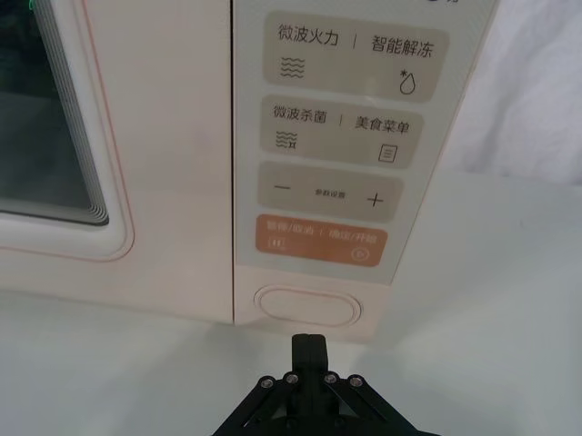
How far into the scene is the button at (307, 307), counting from the camera in cm? Digits only.
20

depth from camera for the spot at (277, 249)
Give it in cm. Digits only.
17

Say the depth of the orange key at (321, 242). Give it in cm. Digits only.
17

Tell me the distance between the button at (307, 307) and the orange key at (321, 242). Give it in cm. Digits only.
5

Looking at this photo, what's the depth of the spot at (185, 140) in cm? Digits only.
14

What's the z-distance of the spot at (353, 240) from the camera in cm? Digits only.
16

